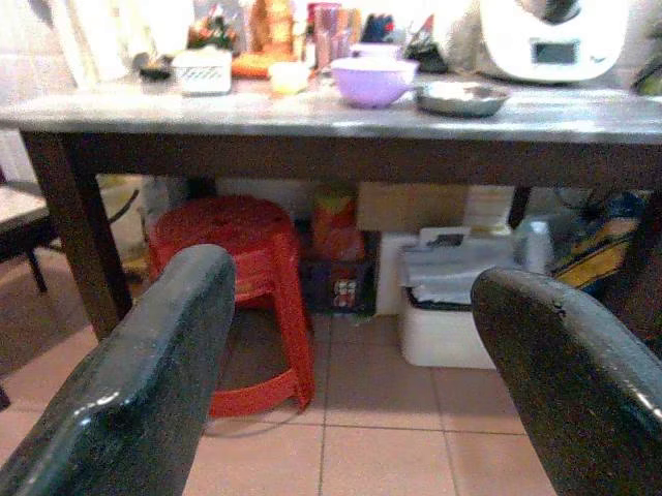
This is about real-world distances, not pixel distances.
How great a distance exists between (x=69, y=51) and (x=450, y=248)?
3.738ft

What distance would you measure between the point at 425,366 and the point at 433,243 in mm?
334

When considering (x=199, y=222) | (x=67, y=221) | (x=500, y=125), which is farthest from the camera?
(x=199, y=222)

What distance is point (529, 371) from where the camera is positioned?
81mm

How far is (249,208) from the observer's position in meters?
0.92

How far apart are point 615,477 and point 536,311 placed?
0.03 m

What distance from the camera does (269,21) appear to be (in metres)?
1.03

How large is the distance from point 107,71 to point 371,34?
2.358ft

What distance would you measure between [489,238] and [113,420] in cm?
119.5

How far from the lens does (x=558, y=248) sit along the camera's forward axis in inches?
45.91

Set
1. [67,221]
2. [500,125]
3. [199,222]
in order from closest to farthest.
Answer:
[500,125], [67,221], [199,222]

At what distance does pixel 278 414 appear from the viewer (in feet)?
3.28

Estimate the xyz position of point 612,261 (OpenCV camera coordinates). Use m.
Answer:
(0.627, 0.035, 0.949)

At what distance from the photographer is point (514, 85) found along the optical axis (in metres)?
0.90

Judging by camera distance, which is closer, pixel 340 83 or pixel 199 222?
pixel 340 83

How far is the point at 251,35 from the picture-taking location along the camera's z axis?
1068 millimetres

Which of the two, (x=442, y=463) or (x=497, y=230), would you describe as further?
(x=497, y=230)

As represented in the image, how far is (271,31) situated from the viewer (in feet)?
3.41

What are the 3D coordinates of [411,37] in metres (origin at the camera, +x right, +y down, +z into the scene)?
(0.197, -0.541, 1.089)

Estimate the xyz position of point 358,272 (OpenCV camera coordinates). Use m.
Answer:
(0.069, 0.076, 1.251)

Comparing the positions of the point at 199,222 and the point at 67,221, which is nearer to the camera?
the point at 67,221

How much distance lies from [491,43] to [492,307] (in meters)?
0.97

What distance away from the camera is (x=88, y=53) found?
44.43 inches
